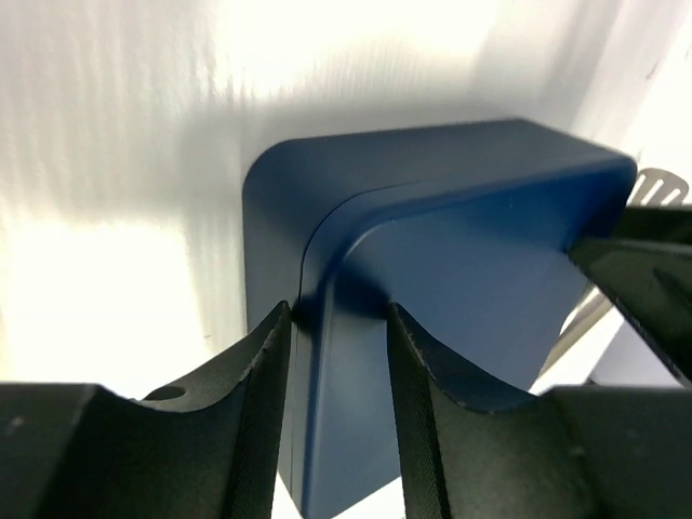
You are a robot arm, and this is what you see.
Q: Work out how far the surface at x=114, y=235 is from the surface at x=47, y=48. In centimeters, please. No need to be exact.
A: 6 cm
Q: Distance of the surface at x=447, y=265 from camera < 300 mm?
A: Yes
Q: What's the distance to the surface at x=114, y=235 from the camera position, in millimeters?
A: 148 mm
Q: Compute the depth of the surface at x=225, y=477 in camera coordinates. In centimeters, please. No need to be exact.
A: 6 cm
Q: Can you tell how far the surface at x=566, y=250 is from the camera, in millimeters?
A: 205 mm
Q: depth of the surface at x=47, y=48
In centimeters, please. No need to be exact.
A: 11 cm
